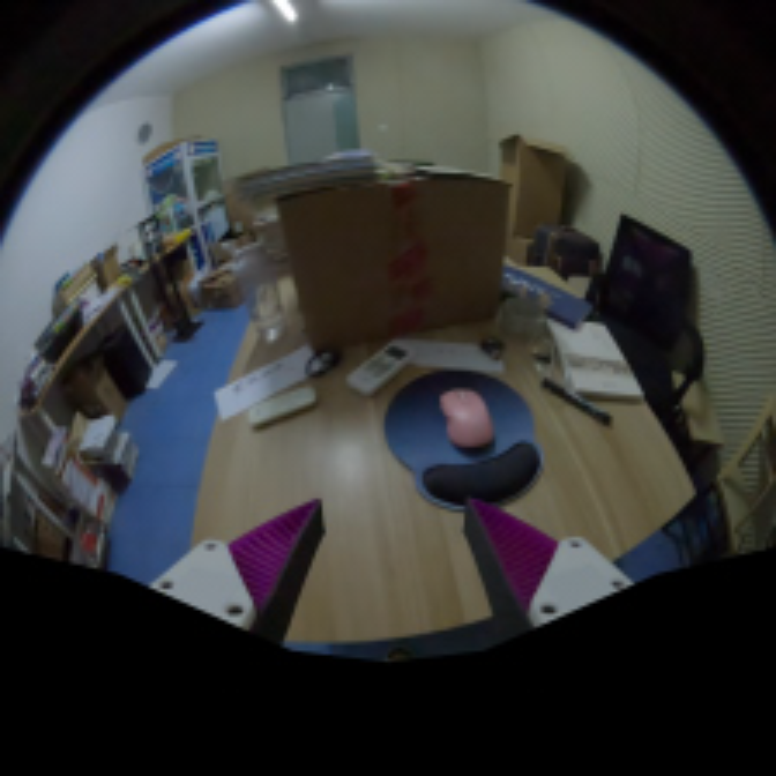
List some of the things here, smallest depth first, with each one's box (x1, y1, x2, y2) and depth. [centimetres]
1. pink computer mouse: [440, 388, 495, 447], 39.3 cm
2. blue mouse pad: [385, 371, 544, 509], 44.4 cm
3. white remote control: [249, 388, 315, 430], 47.5 cm
4. cardboard box: [277, 173, 509, 350], 48.7 cm
5. open notebook: [547, 322, 644, 398], 49.1 cm
6. white remote control: [346, 343, 412, 395], 52.9 cm
7. white paper sheet: [215, 346, 312, 419], 55.8 cm
8. clear glass cup: [499, 294, 554, 378], 55.9 cm
9. white paper sheet: [395, 340, 506, 374], 57.1 cm
10. clear glass cup: [249, 281, 284, 343], 59.9 cm
11. blue book: [502, 267, 592, 329], 62.1 cm
12. cardboard box: [499, 135, 568, 246], 148.4 cm
13. white paper sheet: [146, 360, 177, 388], 186.8 cm
14. cardboard box: [506, 236, 534, 267], 191.5 cm
15. cardboard box: [201, 267, 242, 308], 230.7 cm

